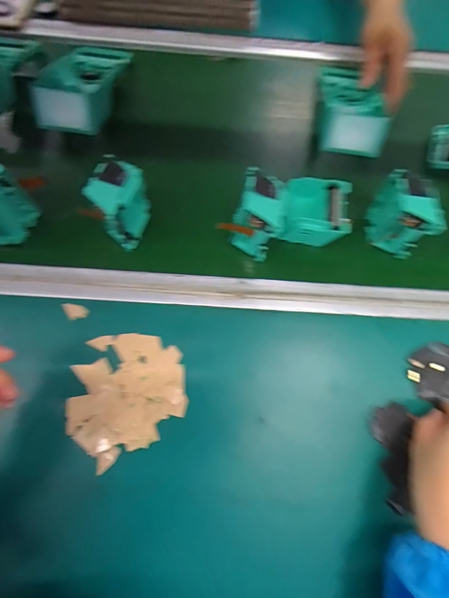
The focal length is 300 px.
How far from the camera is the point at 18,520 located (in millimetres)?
273

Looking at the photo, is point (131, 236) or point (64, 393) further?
point (131, 236)

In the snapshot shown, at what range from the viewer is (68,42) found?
0.454 m

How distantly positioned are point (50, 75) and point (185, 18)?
0.293m

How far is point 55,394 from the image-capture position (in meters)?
0.307

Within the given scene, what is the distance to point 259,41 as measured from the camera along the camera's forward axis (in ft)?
1.681

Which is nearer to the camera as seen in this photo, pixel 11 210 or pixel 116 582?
pixel 116 582

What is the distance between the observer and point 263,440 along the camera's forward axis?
301mm

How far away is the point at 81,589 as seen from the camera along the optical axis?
0.835 ft

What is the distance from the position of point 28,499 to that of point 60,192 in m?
0.341

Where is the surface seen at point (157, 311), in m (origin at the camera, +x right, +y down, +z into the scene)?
(-0.076, 0.015, 0.339)

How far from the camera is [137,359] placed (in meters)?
0.316

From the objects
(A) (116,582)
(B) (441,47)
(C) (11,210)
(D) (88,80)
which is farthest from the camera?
(B) (441,47)

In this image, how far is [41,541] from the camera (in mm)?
269

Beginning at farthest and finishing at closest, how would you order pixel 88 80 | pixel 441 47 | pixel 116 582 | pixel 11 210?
pixel 441 47
pixel 88 80
pixel 11 210
pixel 116 582

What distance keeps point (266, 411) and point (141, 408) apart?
4.98 inches

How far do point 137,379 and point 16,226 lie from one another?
225mm

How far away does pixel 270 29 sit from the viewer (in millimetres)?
647

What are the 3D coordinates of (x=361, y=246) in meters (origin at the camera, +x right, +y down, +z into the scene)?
(0.180, -0.068, 0.391)

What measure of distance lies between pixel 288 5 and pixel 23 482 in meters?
0.908

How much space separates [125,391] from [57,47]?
0.542m

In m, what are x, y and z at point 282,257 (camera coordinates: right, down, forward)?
(0.075, -0.054, 0.388)

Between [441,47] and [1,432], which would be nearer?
[1,432]
